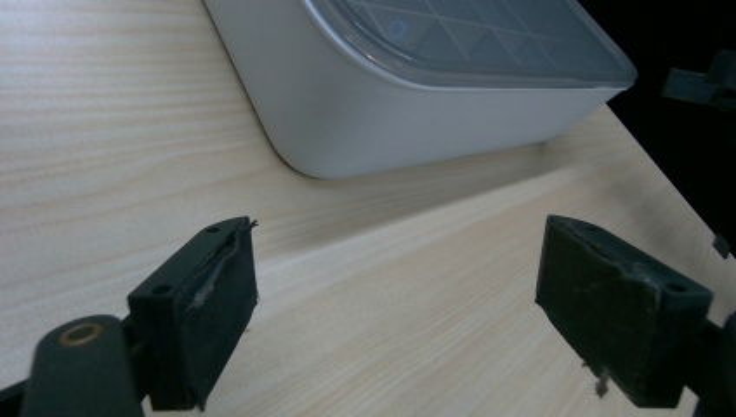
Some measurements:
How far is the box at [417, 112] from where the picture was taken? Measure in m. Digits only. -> 0.161
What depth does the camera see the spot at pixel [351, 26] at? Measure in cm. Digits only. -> 13.5
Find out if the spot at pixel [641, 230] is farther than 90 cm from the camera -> Nope.
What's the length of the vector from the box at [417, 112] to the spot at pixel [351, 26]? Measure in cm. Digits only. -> 4.4
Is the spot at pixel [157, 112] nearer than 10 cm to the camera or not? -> Nope.
